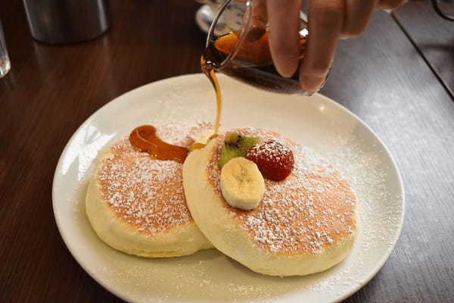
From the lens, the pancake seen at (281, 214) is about 0.384 m away.
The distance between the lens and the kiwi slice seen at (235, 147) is 0.412 m.
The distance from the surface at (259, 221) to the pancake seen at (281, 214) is 0.015 m.
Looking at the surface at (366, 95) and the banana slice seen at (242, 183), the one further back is the surface at (366, 95).
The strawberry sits 0.395 m from the camera.
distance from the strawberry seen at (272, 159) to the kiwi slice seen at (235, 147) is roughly 0.029 m
